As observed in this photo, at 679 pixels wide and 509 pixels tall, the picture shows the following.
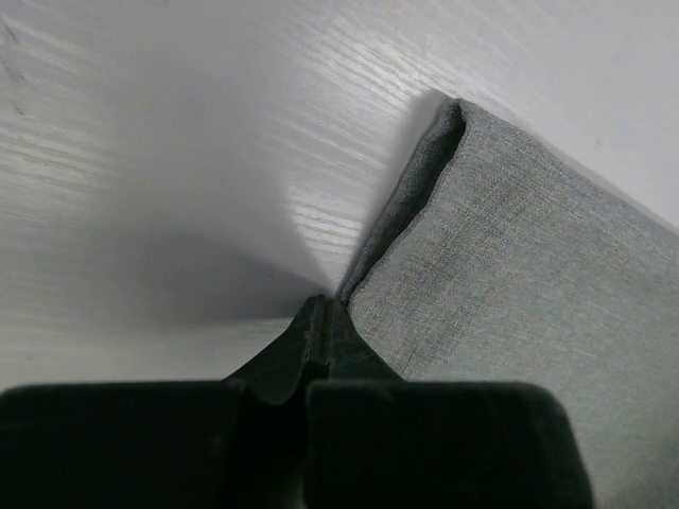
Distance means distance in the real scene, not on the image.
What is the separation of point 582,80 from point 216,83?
4.71 inches

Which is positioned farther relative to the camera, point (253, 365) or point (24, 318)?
point (24, 318)

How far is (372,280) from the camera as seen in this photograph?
14.8cm

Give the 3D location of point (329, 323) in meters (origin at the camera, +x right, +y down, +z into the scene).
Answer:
(-0.004, 0.017, 0.113)

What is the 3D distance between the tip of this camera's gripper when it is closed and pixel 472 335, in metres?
0.07

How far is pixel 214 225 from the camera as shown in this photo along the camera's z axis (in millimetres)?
122

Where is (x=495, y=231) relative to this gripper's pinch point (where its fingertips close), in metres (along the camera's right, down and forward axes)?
(0.062, -0.027, 0.001)

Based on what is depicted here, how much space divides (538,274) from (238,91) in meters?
0.13

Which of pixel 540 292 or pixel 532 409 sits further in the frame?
pixel 540 292

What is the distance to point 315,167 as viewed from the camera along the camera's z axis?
0.12m

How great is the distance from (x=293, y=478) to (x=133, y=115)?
0.09m

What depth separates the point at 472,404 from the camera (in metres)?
0.03

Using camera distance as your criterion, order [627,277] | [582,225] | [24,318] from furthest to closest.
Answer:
[627,277], [582,225], [24,318]

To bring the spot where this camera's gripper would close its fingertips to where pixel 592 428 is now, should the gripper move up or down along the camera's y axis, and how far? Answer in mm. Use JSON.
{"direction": "down", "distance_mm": 89}

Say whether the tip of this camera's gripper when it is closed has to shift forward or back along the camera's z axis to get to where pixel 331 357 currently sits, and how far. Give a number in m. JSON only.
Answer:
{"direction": "back", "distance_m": 0.060}

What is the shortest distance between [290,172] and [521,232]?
88mm

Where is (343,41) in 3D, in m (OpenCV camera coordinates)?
(0.000, -0.058, 0.109)

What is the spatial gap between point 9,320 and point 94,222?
40 millimetres

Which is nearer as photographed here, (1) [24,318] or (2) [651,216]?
(1) [24,318]

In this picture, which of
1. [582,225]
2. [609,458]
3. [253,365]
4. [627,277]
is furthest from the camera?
[609,458]

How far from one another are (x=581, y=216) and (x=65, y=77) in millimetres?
169

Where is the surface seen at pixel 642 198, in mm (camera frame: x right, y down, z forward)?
(131, -27, 180)

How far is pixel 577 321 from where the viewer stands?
0.19m

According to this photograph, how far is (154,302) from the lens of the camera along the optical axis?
12.8 centimetres

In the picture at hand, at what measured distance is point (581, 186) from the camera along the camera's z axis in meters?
0.15

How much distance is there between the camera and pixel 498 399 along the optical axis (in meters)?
0.03

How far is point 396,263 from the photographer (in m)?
0.15
